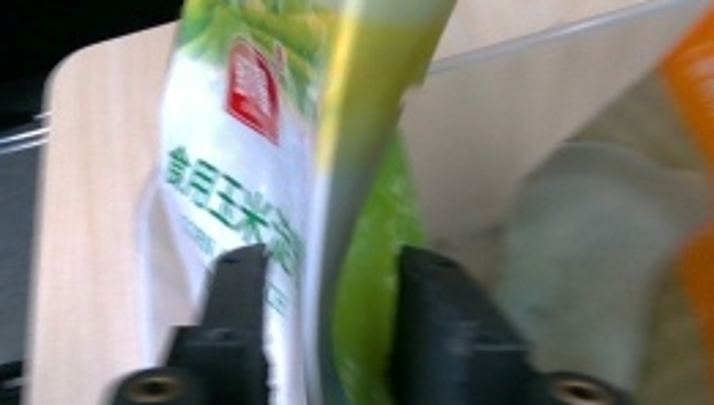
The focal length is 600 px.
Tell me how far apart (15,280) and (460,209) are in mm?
978

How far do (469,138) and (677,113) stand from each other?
60 millimetres

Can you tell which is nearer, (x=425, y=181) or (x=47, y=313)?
(x=425, y=181)

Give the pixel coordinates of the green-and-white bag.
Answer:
[269, 195]

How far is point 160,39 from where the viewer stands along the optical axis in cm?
31.3

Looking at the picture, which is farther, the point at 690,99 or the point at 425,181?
the point at 425,181

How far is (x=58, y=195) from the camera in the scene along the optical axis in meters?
0.276

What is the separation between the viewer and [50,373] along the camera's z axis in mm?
236

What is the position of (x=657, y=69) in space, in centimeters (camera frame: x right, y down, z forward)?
(7.3, -3.2, 16.0)

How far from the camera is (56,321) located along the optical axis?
0.809 ft

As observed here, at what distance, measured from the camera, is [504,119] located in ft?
0.638

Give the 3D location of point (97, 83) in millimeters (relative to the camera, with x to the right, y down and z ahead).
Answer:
(-138, -64, 305)

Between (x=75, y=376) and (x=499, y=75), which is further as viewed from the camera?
(x=75, y=376)

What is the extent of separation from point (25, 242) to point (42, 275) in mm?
868

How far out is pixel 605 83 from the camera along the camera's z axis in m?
0.189

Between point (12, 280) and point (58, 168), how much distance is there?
0.832 metres

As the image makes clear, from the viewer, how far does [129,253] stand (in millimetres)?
259

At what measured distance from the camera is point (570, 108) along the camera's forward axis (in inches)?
7.68
